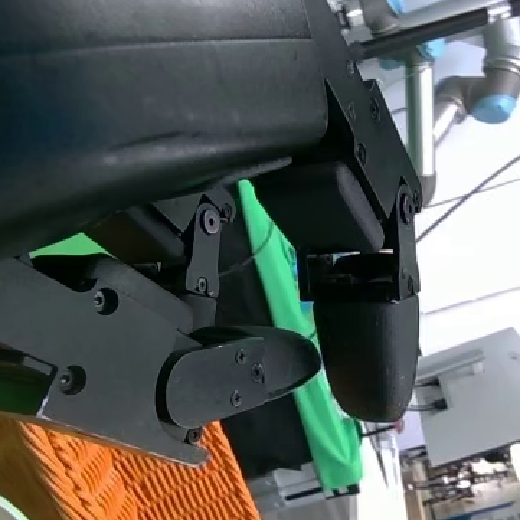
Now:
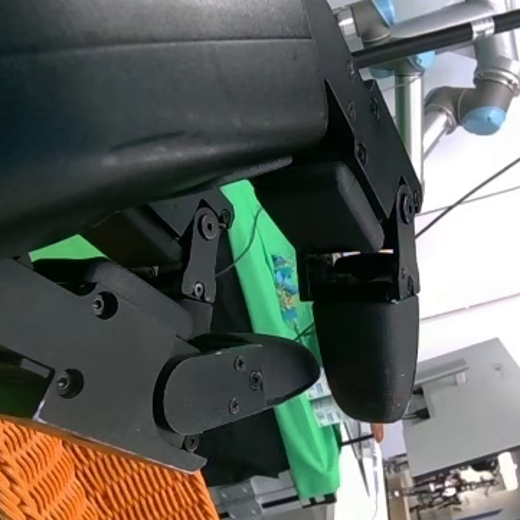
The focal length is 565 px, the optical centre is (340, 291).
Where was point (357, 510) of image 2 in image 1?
[378, 501]
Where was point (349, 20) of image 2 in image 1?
[357, 11]
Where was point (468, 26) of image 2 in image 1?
[480, 12]
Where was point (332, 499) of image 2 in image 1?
[355, 490]
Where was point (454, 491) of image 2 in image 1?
[468, 484]
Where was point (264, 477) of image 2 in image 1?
[287, 470]
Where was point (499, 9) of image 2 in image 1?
out of view
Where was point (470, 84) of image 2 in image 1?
[479, 73]
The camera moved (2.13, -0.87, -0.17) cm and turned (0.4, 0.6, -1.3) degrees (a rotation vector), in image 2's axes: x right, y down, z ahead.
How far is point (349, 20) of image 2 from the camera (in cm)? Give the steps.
Match in image 1: (357, 11)
Lens distortion: small
Corrected for the turn = (357, 11) rotated by (-0.4, -0.6, 1.3) degrees = (357, 16)
Disparity in x = 357 - 349 = 8 px, too small to triangulate
Depth by eye ≈ 132.0 cm
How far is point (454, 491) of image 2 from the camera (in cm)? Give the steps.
Match in image 1: (468, 484)
Lens distortion: small
Corrected for the turn = (468, 484) rotated by (-0.4, -0.6, 1.3) degrees = (458, 491)
Disparity in x = 458 - 454 = 4 px, too small to triangulate
Depth by eye ≈ 442.3 cm
